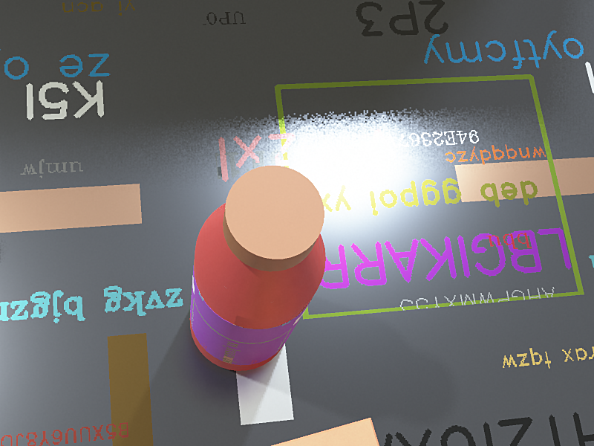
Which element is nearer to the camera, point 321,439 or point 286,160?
point 321,439

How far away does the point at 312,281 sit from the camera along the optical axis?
0.942ft

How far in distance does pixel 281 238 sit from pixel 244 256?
13mm

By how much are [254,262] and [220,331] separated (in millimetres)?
73

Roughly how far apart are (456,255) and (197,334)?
13.6cm

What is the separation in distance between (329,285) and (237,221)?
0.157 meters

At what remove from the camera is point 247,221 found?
252mm

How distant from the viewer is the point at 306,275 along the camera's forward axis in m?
0.279

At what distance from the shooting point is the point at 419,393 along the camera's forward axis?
0.390 metres

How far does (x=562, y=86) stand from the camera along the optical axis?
0.457 meters

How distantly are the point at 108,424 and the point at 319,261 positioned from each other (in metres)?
0.141

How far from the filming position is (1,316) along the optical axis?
0.376m

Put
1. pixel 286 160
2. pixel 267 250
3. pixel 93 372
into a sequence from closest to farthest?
pixel 267 250 < pixel 93 372 < pixel 286 160

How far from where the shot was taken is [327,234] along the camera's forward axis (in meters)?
0.410

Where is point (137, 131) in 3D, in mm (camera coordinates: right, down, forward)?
(-78, -44, 415)

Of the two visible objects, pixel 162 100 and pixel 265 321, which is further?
pixel 162 100

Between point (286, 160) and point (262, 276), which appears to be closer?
point (262, 276)

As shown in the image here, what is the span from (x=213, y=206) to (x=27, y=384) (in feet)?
0.381

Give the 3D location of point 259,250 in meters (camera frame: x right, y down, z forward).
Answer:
(-0.011, 0.008, 0.250)

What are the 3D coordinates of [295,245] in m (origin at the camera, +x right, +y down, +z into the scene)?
(0.000, 0.007, 0.252)

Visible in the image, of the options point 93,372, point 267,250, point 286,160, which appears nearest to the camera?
point 267,250

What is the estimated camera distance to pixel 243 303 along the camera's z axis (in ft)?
0.924

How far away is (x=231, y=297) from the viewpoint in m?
0.282
